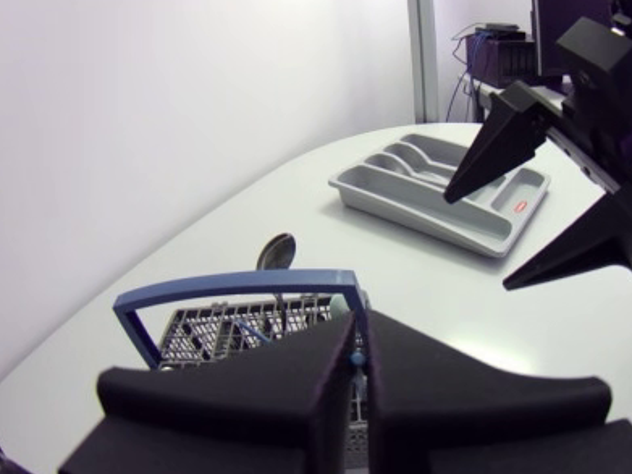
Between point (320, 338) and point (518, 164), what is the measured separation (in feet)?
0.701

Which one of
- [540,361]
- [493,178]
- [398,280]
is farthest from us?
[398,280]

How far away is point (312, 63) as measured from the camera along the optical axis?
0.937 metres

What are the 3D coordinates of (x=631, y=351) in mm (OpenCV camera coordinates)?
(392, 155, 321)

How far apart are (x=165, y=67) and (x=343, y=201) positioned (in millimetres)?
459

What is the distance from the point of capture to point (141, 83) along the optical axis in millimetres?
616

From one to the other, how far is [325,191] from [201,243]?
0.284 metres

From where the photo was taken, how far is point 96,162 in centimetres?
59.6

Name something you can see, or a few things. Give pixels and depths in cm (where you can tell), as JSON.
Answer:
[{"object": "grey drawer organizer", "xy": [429, 186], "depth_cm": 62.9}, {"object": "grey cutlery basket", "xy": [235, 330]}]

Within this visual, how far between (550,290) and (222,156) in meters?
0.718

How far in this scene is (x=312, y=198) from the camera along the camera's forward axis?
0.771 metres

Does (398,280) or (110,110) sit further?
(110,110)

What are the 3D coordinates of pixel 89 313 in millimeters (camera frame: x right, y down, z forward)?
(-439, 146, 598)

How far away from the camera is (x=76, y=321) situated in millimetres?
587

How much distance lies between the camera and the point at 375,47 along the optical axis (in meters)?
1.106

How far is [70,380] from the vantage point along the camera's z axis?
47.1cm

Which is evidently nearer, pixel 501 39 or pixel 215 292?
pixel 215 292

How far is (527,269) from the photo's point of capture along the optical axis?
6.63 inches
